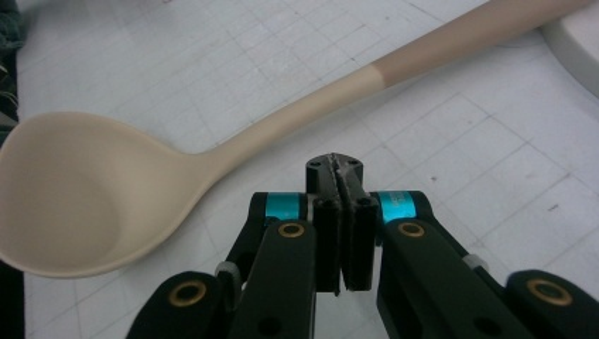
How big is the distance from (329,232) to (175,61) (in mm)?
200

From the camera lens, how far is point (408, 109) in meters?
0.16

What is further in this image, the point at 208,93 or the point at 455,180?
the point at 208,93

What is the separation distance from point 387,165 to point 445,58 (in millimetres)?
57

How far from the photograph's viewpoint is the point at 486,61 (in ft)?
0.53

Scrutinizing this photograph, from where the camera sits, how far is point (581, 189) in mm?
120

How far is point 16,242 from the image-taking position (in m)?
0.11

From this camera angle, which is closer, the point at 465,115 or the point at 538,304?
the point at 538,304

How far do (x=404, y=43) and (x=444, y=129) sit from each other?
0.07m

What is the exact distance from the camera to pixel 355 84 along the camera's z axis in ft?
0.47

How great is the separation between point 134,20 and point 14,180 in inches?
7.84

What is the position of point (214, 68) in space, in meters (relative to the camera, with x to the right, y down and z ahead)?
(-0.059, -0.069, 0.210)

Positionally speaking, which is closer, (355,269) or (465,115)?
(355,269)

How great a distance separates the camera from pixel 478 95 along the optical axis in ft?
0.50

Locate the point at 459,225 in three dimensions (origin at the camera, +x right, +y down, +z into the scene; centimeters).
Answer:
(6.5, 2.3, 12.5)

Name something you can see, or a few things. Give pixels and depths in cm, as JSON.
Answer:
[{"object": "ladle", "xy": [91, 191], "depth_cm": 15.4}]

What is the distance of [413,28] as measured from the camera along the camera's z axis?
7.25 inches

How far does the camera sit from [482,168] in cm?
13.4
